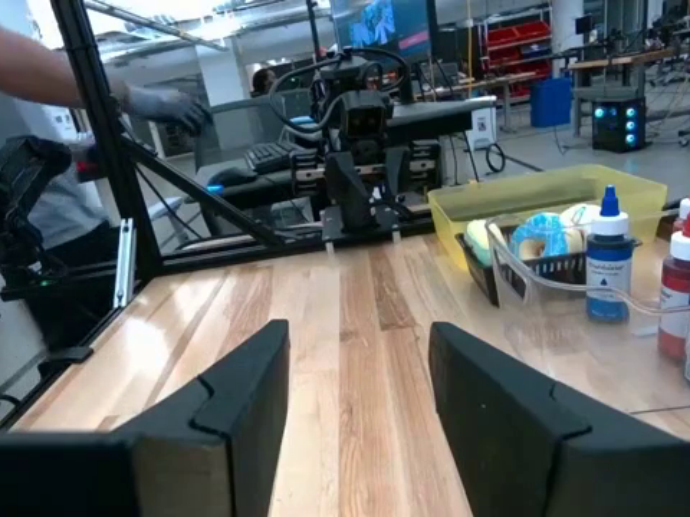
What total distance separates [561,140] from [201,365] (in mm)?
5301

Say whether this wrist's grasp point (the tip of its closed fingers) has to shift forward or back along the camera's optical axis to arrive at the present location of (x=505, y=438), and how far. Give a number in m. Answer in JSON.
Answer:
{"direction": "back", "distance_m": 0.036}

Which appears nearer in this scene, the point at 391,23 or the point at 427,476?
the point at 427,476

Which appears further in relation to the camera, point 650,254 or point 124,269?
point 124,269

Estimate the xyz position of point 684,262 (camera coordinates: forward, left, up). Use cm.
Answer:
(34.9, -24.4, -0.3)

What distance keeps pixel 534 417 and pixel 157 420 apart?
5.1cm

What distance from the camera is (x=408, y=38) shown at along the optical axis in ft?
3.42

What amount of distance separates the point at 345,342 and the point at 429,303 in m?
0.11

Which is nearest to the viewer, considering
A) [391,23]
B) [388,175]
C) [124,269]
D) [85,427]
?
[85,427]

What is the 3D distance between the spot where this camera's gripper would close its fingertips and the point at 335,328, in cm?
41.4

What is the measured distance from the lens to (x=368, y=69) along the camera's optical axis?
0.59 metres

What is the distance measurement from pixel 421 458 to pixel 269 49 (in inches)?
176.25

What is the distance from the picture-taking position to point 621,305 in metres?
0.43

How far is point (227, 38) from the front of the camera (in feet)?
13.57

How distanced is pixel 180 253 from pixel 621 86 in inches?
188.41

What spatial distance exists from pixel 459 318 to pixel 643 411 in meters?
0.19

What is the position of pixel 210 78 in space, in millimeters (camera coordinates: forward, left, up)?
(4206, 1231, 1647)

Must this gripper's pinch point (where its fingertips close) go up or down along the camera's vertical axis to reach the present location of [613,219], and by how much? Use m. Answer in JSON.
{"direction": "up", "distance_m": 0.053}

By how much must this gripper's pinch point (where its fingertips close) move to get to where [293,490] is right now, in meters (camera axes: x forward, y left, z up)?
(0.203, 0.039, -0.138)

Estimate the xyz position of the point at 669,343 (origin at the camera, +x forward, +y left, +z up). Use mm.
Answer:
(377, -252, -67)

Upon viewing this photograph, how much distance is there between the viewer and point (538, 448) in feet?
0.21

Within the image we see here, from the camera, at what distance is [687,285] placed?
0.35 metres

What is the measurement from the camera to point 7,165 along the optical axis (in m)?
0.73

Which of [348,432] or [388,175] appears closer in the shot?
[348,432]

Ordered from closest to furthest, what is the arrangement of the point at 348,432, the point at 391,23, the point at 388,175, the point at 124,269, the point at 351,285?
the point at 348,432
the point at 388,175
the point at 351,285
the point at 124,269
the point at 391,23

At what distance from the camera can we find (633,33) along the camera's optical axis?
467.4 cm

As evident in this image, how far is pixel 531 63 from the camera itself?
16.749 ft
